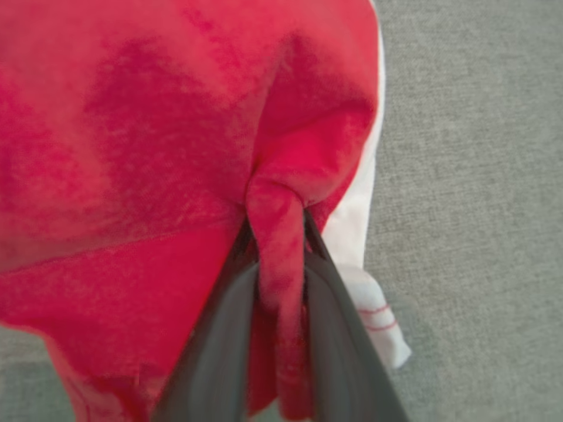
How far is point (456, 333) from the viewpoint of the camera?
0.093 meters

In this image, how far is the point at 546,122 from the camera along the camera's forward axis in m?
0.105

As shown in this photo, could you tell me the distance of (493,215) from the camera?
9.8cm

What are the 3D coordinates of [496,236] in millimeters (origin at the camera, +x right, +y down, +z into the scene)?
(72, 9, 97)

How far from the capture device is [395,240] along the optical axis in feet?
0.303

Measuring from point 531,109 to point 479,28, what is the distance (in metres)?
0.036

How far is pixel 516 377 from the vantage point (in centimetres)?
9.5

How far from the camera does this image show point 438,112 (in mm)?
98

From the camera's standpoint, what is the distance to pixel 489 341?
0.310 feet

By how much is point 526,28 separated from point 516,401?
5.36 inches

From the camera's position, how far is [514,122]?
0.102 meters

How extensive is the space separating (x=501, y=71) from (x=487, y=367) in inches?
4.08

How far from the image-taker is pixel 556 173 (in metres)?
0.103

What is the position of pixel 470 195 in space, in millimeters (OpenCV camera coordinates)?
(63, -5, 97)

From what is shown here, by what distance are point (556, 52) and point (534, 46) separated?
1.1 centimetres

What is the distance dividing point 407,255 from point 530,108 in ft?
0.242

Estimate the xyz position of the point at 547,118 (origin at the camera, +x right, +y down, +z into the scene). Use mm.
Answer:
(98, -34, 105)
